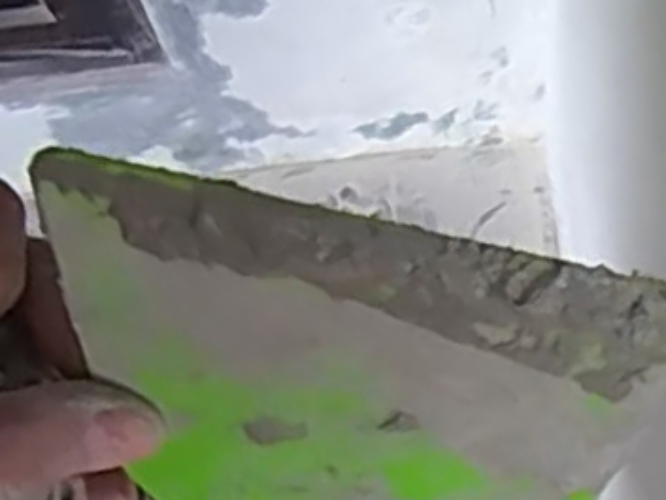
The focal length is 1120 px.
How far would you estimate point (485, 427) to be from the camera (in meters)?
0.228

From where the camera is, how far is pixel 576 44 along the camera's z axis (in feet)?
4.529

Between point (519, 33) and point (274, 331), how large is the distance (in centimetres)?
121.5

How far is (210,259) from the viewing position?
0.726 feet

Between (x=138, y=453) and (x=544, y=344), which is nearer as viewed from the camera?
(x=544, y=344)

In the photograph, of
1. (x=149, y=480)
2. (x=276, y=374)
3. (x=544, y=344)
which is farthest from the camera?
(x=149, y=480)

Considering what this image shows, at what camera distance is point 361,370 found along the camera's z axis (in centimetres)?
22.9

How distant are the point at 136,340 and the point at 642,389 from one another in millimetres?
104

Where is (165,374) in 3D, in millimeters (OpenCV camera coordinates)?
(-35, 26, 242)

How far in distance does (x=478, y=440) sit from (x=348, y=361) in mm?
32

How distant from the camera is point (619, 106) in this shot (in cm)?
143.1

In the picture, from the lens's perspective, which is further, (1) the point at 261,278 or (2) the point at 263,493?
(2) the point at 263,493

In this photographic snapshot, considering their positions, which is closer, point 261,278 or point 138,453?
point 261,278

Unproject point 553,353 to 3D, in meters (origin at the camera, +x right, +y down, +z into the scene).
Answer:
(0.043, 0.020, 0.213)

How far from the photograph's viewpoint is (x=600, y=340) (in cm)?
20.9

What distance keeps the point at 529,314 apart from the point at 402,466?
5.1 centimetres

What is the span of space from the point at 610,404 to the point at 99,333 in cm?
10.5

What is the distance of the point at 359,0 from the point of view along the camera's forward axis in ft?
4.432

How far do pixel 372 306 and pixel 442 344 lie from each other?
1.6 cm

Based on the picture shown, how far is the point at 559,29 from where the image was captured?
53.77 inches

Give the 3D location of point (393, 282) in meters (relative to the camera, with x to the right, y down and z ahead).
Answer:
(0.012, 0.006, 0.214)

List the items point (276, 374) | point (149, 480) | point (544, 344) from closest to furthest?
point (544, 344)
point (276, 374)
point (149, 480)

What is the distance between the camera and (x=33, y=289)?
256 millimetres
